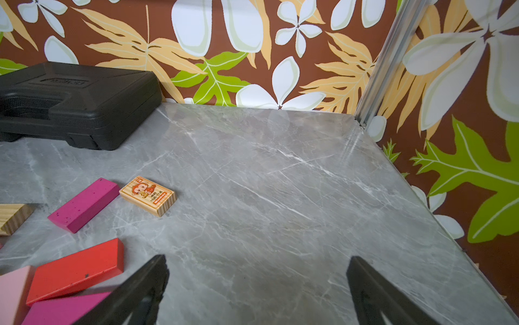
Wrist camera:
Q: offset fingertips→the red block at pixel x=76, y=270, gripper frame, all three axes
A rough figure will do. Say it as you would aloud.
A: one hundred sixty-one millimetres left, sixty-three millimetres down, thirty-nine millimetres forward
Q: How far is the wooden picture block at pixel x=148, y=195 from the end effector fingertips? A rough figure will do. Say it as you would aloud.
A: one hundred eighty-four millimetres
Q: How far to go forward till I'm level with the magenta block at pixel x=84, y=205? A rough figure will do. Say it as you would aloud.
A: ninety-nine millimetres
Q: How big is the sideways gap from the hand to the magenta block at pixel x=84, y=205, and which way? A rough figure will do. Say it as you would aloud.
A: one hundred ninety-seven millimetres left
